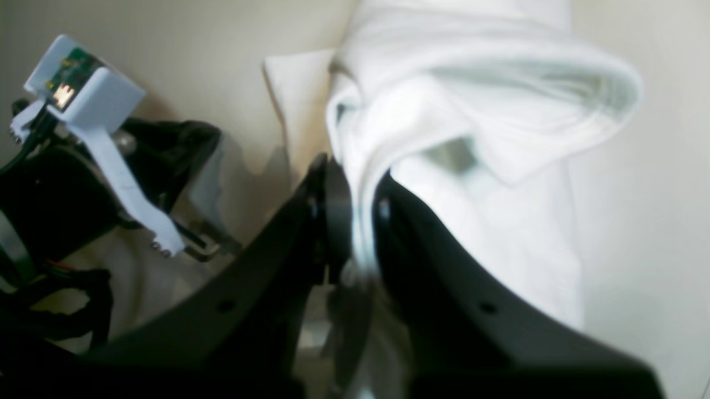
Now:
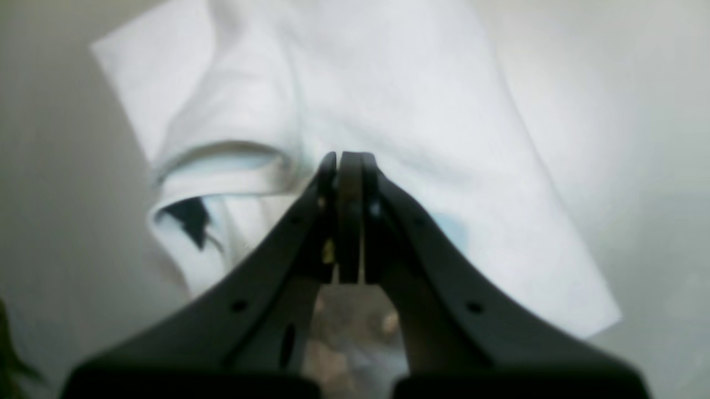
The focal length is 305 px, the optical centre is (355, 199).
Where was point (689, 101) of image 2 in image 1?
[669, 235]
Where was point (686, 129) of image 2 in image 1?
[662, 252]
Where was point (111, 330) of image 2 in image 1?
[175, 266]
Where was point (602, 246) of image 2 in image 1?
[586, 312]
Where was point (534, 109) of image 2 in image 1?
[572, 207]
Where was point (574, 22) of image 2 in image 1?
[616, 160]
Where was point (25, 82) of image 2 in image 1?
[168, 39]
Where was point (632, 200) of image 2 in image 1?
[615, 287]
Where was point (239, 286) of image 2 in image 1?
on the gripper
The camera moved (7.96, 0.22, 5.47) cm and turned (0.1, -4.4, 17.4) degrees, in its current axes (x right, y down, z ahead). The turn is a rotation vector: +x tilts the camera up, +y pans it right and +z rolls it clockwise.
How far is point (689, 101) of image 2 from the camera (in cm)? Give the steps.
In image 1: (669, 235)
Lens distortion: too large to triangulate
Depth ≈ 14.3 cm
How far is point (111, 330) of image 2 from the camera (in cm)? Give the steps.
In image 1: (175, 266)
Lens distortion: small
Corrected for the turn = (175, 266) rotated by (-0.1, 4.4, -17.4) degrees = (232, 309)
Shift in x = 232 - 111 = 121 px
Pixels from centre = 232 - 355 = -123 px
Depth = (focal length · move right - pixels from centre · move ahead) / shift = (305 · 7.96 - (-123) · 5.47) / 121 = (2427.8 - (-672.81)) / 121 = 3100.61 / 121 = 25.6 cm
